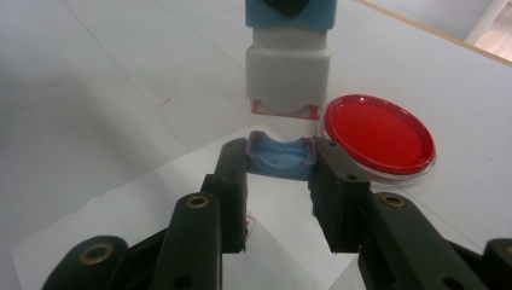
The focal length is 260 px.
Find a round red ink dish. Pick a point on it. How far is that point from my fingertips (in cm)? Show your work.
Where the fingertips would meet: pixel (276, 160), depth ≈ 11.2 cm
Round red ink dish: pixel (383, 135), depth ≈ 17.8 cm
Forward = object depth - fingertip depth = 17.8 - 11.2 = 6.6 cm
Right of the fingertips ≈ 7.8 cm
Down from the fingertips ≈ -1.2 cm
Straight-line distance = sqrt(forward^2 + right^2 + down^2) = sqrt(6.6^2 + 7.8^2 + (-1.2)^2) = 10.3 cm
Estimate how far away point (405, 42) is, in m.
0.326
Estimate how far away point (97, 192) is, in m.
0.136
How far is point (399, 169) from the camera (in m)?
0.155
